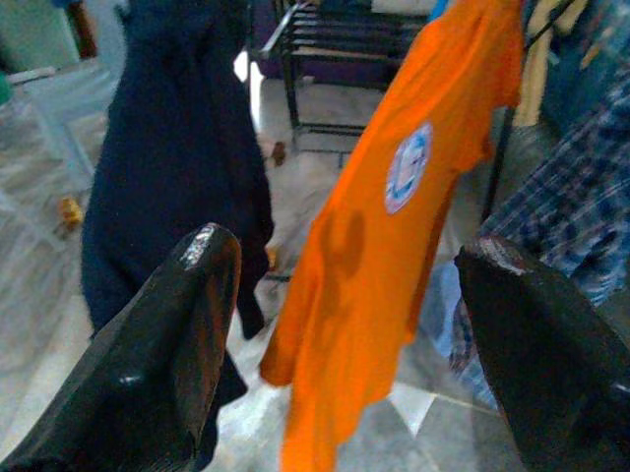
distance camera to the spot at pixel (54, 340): 90 cm.
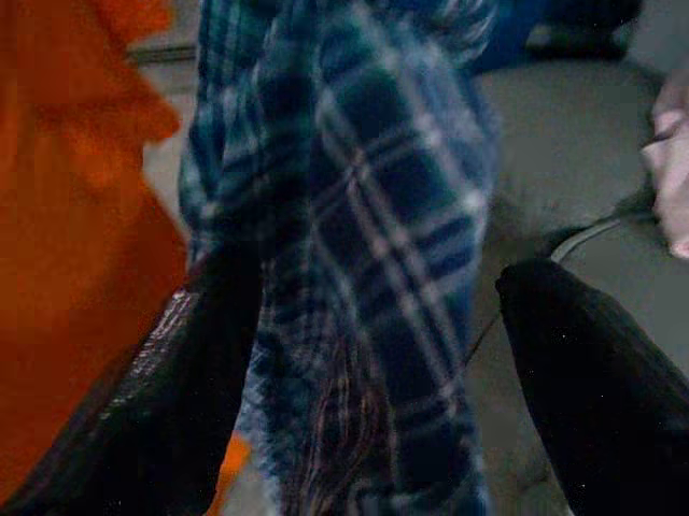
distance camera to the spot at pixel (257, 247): 11 cm.
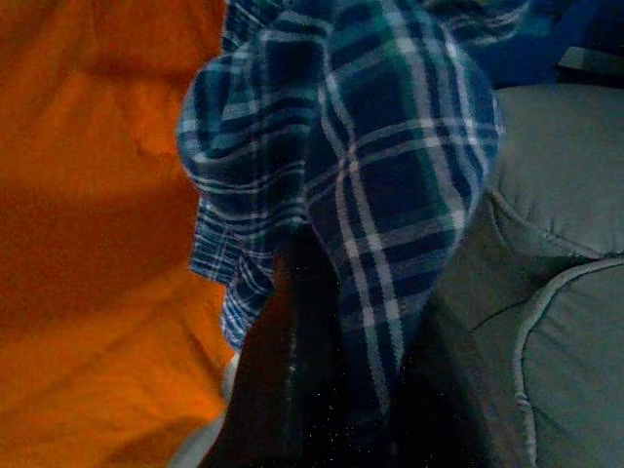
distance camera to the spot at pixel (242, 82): 8 cm.
